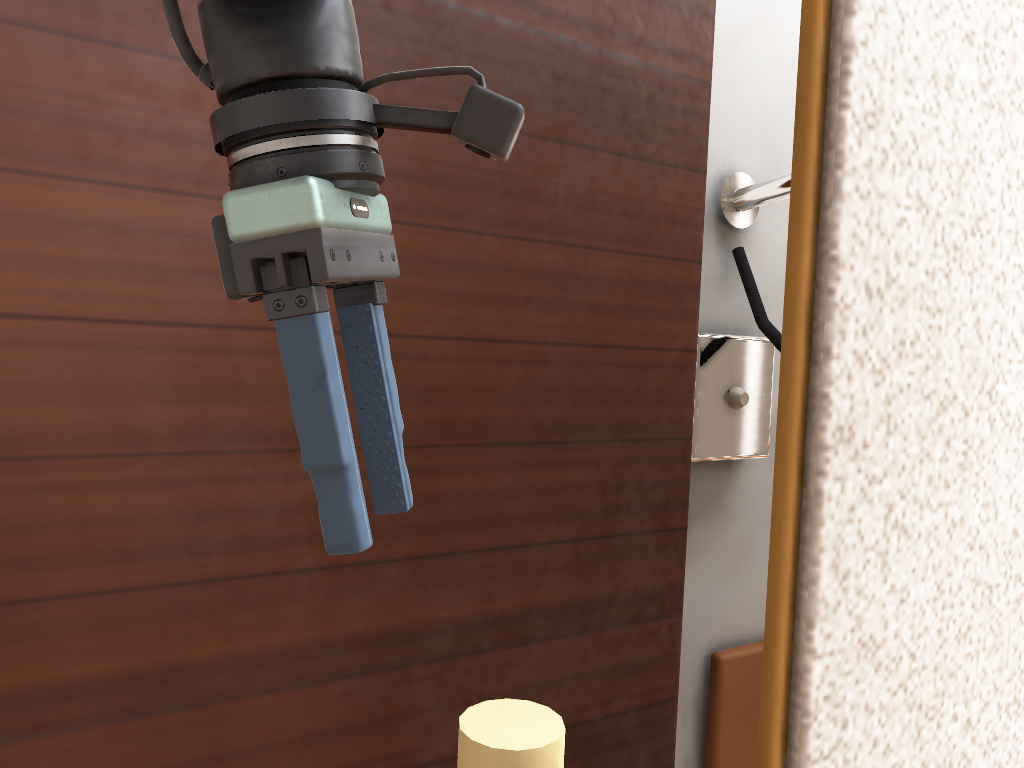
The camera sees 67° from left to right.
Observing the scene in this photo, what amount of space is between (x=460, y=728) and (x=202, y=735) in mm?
537

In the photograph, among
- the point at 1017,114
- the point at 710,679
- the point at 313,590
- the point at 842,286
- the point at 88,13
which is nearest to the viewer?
the point at 842,286

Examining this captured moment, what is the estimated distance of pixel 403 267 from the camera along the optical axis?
2.905 ft

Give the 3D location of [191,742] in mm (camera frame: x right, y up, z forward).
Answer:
(-331, -371, 796)

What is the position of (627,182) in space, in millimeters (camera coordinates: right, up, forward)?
(157, 274, 1046)

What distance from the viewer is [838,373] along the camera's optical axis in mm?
481

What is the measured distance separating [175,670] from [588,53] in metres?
0.874

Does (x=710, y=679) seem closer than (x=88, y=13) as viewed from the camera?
No

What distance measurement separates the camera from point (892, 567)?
0.524 meters

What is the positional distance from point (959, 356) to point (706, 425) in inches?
25.67

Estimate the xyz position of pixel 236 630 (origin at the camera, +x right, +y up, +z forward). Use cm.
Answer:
(-29.1, -26.0, 81.3)

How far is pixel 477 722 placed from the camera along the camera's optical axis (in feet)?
1.318

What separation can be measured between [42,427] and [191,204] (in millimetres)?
253

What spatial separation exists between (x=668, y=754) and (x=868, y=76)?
100.4cm

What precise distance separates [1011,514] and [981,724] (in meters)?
0.164

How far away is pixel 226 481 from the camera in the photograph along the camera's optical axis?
79.8 centimetres

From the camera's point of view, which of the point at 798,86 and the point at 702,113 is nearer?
the point at 798,86

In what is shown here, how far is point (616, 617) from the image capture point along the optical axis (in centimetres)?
108.2

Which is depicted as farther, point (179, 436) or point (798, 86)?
point (179, 436)

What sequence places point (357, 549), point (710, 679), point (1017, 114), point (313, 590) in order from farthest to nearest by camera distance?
point (710, 679) > point (313, 590) > point (1017, 114) > point (357, 549)

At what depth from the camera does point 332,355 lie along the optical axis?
0.305m

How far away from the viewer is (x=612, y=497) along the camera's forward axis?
1066mm

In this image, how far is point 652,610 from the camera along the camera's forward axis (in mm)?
1117
